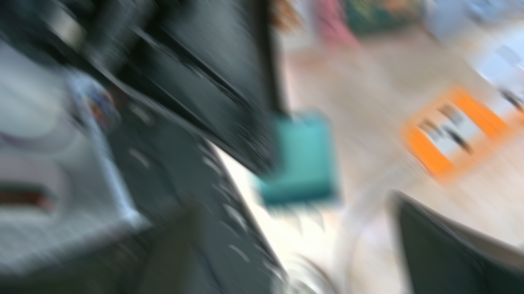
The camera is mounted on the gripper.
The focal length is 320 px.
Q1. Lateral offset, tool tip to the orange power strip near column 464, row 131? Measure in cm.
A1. 12.7 cm right

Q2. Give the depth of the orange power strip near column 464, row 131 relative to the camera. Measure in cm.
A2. approximately 24.4 cm

